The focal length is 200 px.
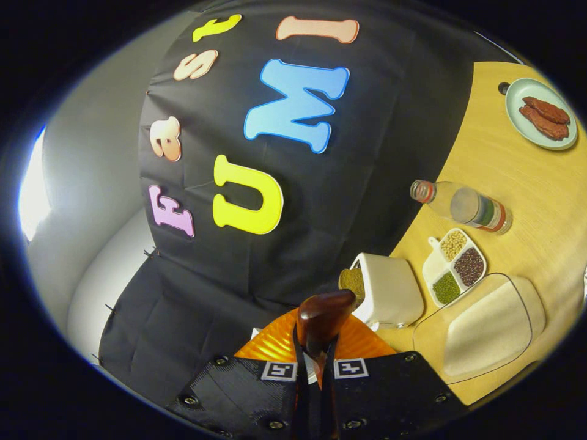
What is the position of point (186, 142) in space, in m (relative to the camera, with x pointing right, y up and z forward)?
(-0.474, 0.380, 0.705)

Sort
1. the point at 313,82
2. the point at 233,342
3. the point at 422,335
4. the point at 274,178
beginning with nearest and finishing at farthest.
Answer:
the point at 422,335
the point at 313,82
the point at 274,178
the point at 233,342

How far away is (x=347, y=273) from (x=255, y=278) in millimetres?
553

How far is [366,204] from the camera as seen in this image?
629 millimetres

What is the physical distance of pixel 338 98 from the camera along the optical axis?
45.9 centimetres

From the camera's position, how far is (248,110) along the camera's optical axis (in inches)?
22.33

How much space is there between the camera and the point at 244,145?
2.110 ft

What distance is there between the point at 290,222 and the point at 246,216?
182mm

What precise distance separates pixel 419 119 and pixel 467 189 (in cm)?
36.9

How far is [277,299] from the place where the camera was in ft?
3.092

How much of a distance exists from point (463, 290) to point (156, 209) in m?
1.309

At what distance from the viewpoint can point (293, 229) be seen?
75.5 centimetres

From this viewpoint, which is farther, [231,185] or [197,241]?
[197,241]

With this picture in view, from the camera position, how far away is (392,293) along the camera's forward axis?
0.394m

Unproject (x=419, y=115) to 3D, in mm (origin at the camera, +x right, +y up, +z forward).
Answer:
(353, 350, 404)

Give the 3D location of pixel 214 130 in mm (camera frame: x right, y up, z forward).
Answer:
(-314, 389, 642)

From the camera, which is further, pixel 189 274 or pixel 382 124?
pixel 189 274

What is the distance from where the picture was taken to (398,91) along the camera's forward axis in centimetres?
38.4

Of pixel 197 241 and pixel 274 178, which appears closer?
pixel 274 178

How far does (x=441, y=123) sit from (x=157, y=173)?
1239 millimetres

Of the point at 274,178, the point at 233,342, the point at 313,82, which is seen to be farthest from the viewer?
the point at 233,342

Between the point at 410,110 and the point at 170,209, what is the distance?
1112 mm

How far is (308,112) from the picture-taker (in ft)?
1.669
